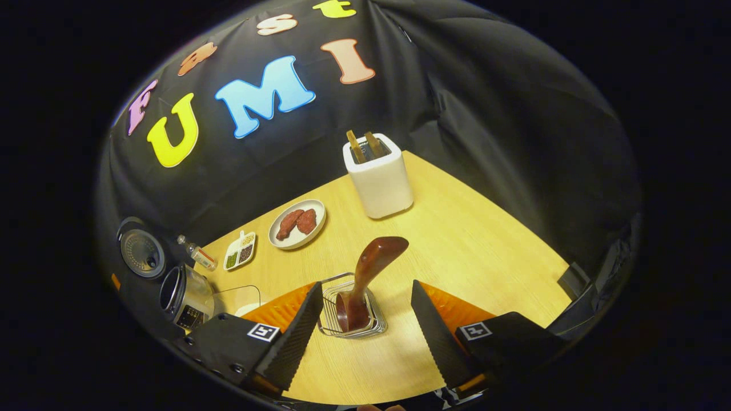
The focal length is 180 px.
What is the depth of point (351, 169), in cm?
35.2
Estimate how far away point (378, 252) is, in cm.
13.5
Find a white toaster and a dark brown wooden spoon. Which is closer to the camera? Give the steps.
White toaster: pixel (378, 174), depth ≈ 34.4 cm
Dark brown wooden spoon: pixel (369, 273), depth ≈ 15.0 cm
Depths: 15.0 < 34.4
Closer to the camera: dark brown wooden spoon
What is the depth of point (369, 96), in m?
0.654
